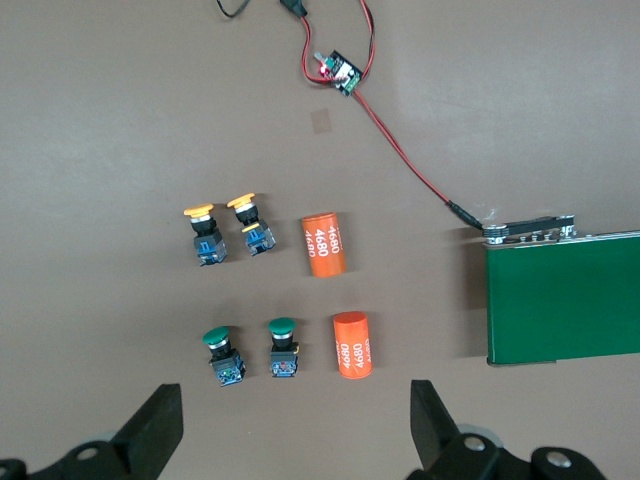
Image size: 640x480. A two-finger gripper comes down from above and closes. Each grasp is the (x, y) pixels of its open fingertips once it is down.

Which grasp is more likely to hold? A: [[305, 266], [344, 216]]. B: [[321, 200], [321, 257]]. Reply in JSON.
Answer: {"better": "A", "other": "finger_hits_object"}

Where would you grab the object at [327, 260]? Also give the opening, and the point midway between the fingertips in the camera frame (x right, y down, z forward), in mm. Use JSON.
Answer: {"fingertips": [[301, 247], [348, 238]], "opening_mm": 65, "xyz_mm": [3, -2, 524]}

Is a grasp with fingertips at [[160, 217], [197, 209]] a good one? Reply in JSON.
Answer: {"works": false, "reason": "finger_hits_object"}

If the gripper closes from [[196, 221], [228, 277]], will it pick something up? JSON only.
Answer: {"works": false, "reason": "finger_hits_object"}

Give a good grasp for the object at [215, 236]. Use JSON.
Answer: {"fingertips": [[185, 240], [238, 232]]}

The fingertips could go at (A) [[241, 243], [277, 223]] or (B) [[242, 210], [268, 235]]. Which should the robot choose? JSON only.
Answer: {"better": "A", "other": "too_narrow"}

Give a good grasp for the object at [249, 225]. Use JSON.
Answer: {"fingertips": [[239, 229], [271, 216]]}

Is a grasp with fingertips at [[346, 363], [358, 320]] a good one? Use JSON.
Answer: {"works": false, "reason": "too_narrow"}

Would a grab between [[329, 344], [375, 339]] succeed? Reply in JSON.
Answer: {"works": true}

